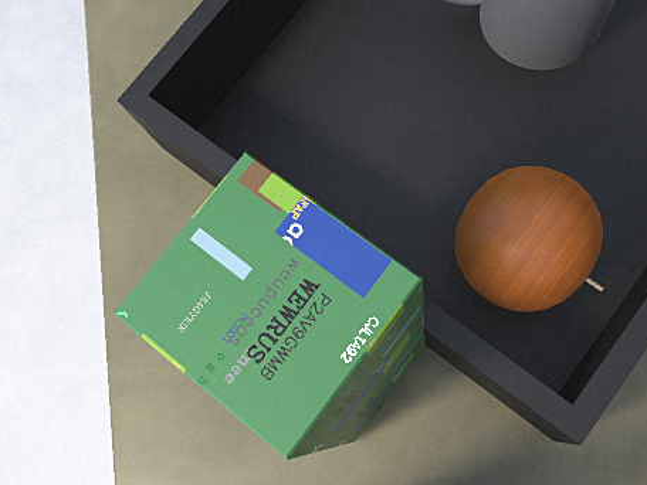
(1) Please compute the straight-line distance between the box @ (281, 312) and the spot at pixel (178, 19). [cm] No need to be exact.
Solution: 34 cm
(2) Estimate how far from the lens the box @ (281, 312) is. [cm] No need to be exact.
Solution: The camera is 23 cm from the box @ (281, 312).
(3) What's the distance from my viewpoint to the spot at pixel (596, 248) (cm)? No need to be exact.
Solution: 37 cm, roughly.
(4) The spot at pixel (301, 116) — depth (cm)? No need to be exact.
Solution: 47 cm from the camera.
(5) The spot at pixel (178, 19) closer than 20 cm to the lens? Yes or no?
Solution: No.
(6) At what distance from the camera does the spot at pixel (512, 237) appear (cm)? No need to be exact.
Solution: Approximately 36 cm.
